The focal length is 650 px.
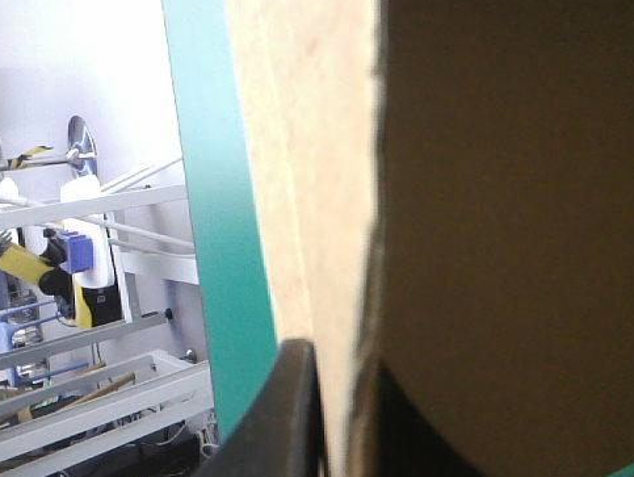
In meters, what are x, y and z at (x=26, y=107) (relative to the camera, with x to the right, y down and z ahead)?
(-1.536, -0.699, 3.456)

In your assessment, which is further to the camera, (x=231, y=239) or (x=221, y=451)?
(x=231, y=239)

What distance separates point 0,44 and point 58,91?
82.9 cm

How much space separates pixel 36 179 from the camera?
11.187 ft

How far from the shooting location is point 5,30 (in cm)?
348.0

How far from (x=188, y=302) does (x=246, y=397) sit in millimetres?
1879

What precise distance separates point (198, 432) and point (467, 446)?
2231mm

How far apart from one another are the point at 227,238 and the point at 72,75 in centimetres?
273.1

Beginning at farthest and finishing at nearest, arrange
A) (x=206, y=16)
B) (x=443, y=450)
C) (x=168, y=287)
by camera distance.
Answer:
(x=168, y=287)
(x=206, y=16)
(x=443, y=450)

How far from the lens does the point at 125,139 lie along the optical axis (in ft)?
8.636

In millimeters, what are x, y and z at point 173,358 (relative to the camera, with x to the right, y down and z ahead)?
(-535, 447, 2462)

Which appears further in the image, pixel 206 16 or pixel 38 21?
pixel 38 21

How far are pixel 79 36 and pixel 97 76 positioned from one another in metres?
0.227

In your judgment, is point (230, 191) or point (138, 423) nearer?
point (230, 191)

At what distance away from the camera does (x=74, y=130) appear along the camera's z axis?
117.58 inches

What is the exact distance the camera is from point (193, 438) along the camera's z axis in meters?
2.307

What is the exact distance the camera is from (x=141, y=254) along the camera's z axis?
243.4 centimetres

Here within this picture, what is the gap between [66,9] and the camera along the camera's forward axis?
2842 millimetres

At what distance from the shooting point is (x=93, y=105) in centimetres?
280.0

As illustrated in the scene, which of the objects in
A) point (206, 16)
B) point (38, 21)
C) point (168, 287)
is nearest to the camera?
point (206, 16)

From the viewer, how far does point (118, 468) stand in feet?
7.169

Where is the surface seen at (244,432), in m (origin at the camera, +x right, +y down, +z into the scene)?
(-0.009, 0.025, 0.085)

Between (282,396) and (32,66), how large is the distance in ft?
11.813
